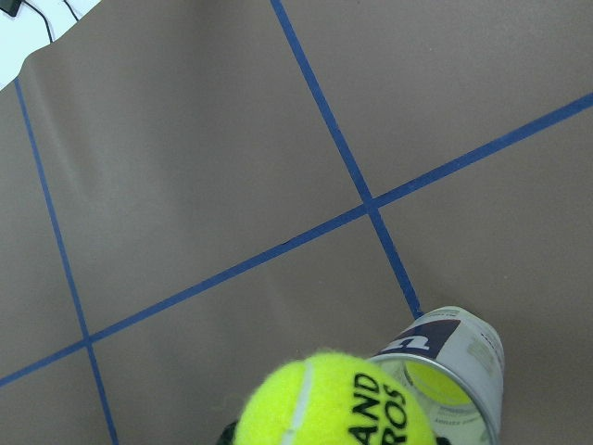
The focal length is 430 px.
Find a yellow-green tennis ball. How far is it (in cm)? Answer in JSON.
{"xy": [330, 398], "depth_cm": 12.6}
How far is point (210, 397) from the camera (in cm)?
46.5
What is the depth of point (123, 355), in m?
0.518
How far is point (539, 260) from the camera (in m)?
0.344
